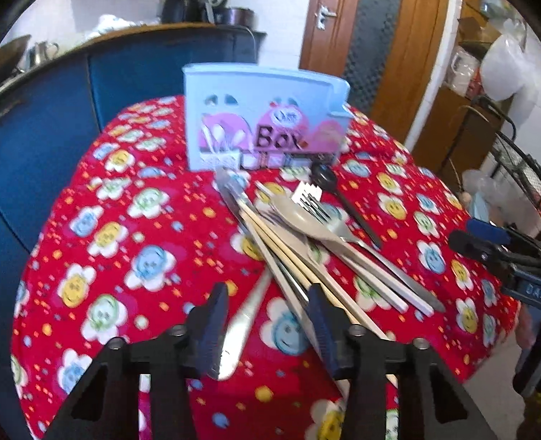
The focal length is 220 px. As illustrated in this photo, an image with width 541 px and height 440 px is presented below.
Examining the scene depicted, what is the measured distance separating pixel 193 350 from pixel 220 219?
0.428 feet

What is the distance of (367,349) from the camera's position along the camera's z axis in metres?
0.062

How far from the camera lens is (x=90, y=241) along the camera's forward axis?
14.9 centimetres

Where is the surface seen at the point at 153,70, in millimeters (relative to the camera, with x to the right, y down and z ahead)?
(-396, -520, 548)

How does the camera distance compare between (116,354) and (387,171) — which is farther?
(387,171)

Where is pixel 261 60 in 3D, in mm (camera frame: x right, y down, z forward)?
(-63, -1128, 1265)

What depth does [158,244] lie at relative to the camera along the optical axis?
15.9 cm

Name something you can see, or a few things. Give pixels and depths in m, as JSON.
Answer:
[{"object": "table knife", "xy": [239, 326], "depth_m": 0.125}]

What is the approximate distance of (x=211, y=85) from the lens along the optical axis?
0.548ft

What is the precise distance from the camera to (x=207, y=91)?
0.561ft

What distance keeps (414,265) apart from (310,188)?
129mm

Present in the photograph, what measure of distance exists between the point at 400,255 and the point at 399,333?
7.5 centimetres

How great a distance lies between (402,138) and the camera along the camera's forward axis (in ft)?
4.271

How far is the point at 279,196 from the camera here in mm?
185

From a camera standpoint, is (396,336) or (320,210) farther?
(320,210)

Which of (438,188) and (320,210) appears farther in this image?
(438,188)

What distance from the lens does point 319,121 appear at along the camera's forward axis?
219mm

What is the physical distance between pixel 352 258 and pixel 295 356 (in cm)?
8.7
